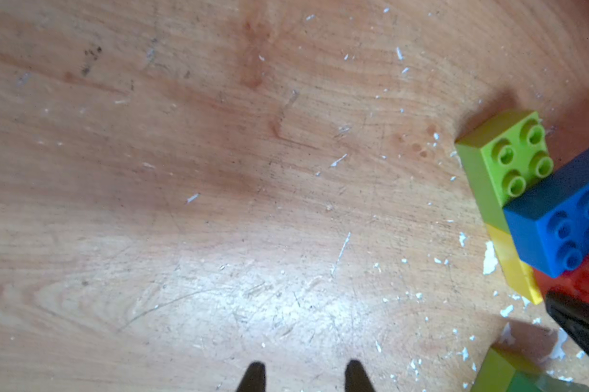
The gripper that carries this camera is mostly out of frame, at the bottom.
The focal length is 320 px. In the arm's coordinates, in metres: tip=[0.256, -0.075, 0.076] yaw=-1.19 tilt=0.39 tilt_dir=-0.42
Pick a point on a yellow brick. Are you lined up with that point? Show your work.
Yellow brick: pixel (514, 272)
Spot straight below the gripper: (268, 284)
Error right in the picture ~ 0.136 m
Error up in the picture ~ -0.006 m, after correcting for the viewing angle (in raw pixels, the point is above the landing spot)
Picture right, in the arm's axes = (cos(yaw), sin(yaw)) = (cos(-1.19), sin(-1.19)) = (0.372, -0.928)
Picture up, in the arm's axes = (-sin(yaw), cos(yaw)) = (0.928, 0.372)
Move = error right * picture right + error up * picture up = 0.136 * (0.372, -0.928) + (-0.006) * (0.928, 0.372) = (0.045, -0.128) m
New position = tip + move = (0.256, -0.075) + (0.045, -0.128) = (0.301, -0.203) m
Distance to move = sqrt(0.045**2 + (-0.128)**2) = 0.136 m
Lined up (within 0.02 m)? 0.136 >= 0.02, so no
